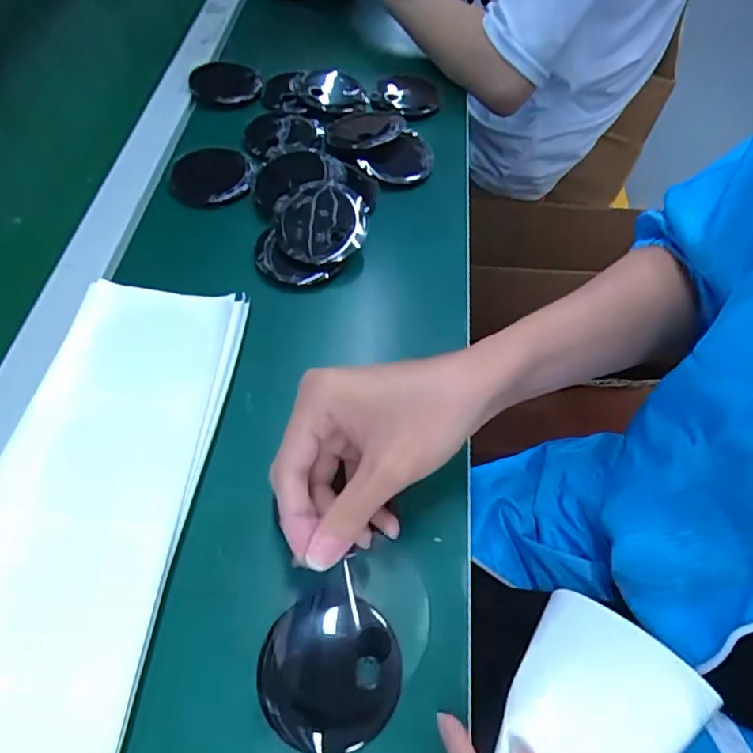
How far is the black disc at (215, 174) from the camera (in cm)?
52.4
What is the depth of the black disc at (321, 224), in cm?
46.8
